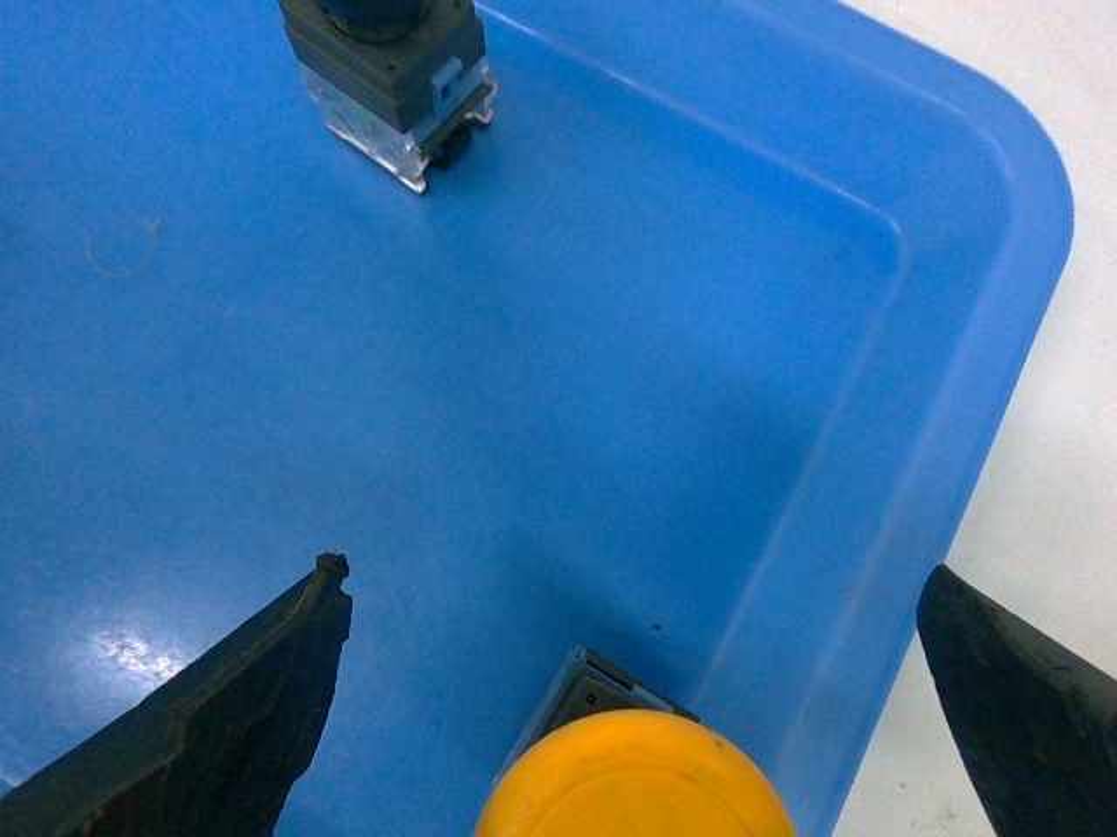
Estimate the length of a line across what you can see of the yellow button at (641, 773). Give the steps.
True span ≈ 3.0 cm
Edge pixels: (507, 773), (761, 773)
Apparent span = 761 - 507 = 254 px
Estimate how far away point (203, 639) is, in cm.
15.2
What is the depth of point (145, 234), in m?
0.176
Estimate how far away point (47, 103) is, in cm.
18.5
